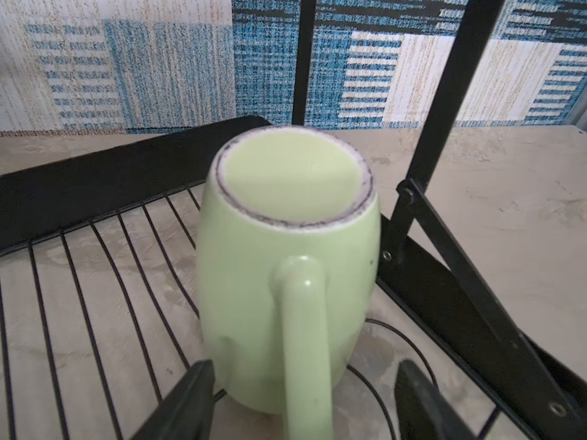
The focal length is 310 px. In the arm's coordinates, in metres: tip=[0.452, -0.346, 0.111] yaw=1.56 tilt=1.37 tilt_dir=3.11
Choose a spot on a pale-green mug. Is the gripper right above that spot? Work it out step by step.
Pale-green mug: at (289, 269)
Where the gripper would land: (306, 376)
Offset right in the picture ~ -0.008 m
Offset up in the picture ~ 0.014 m
Picture right, in the arm's axes = (cos(yaw), sin(yaw)) = (cos(1.56), sin(1.56)) = (0.011, 1.000)
Picture up, in the arm's axes = (-sin(yaw), cos(yaw)) = (-1.000, 0.011)
Move = offset right * picture right + offset up * picture up = -0.008 * (0.011, 1.000) + 0.014 * (-1.000, 0.011) = (-0.014, -0.008) m
New position = tip + move = (0.452, -0.346) + (-0.014, -0.008) = (0.438, -0.354) m
Distance to move = sqrt((-0.014)**2 + (-0.008)**2) = 0.016 m
Lined up (within 0.02 m)? 0.016 < 0.02, so yes
